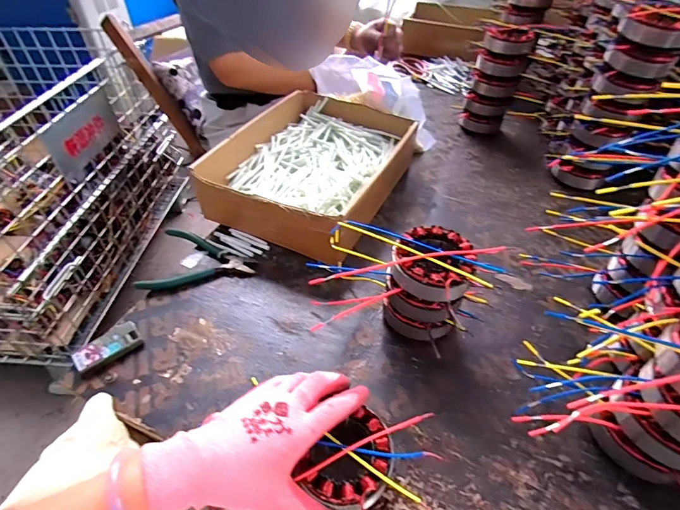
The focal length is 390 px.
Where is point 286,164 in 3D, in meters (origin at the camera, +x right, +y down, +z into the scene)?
(-0.087, -0.149, 0.641)

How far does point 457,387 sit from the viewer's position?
422 millimetres

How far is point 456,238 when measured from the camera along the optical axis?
42.6cm

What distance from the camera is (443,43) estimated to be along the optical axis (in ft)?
3.856

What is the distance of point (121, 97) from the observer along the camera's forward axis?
1053mm

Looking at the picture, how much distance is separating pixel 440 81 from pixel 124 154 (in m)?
0.857

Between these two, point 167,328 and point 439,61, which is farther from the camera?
point 439,61

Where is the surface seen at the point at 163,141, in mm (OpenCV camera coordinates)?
(-563, -365, 1251)

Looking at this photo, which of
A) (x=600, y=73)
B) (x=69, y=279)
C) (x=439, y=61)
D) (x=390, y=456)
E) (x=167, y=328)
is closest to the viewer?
(x=390, y=456)

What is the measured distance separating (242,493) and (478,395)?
25.7 cm

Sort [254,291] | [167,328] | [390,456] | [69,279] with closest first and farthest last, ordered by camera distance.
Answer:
[390,456] → [167,328] → [254,291] → [69,279]

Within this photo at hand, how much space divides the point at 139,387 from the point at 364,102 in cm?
56.9

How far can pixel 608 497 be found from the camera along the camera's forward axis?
0.350 meters

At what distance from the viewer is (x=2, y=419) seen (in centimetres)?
95.6

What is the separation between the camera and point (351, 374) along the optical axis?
0.428 m

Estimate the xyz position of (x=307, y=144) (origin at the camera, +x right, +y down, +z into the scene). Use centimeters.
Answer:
(-5.6, -19.2, 67.8)

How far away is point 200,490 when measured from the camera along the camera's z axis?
27.3 centimetres

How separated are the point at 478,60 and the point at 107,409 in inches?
32.07

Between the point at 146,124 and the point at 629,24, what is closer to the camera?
the point at 629,24

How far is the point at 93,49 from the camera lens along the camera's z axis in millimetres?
1158

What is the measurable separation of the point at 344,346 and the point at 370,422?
110 mm

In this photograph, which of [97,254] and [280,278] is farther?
[97,254]

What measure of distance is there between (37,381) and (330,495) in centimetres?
106.1
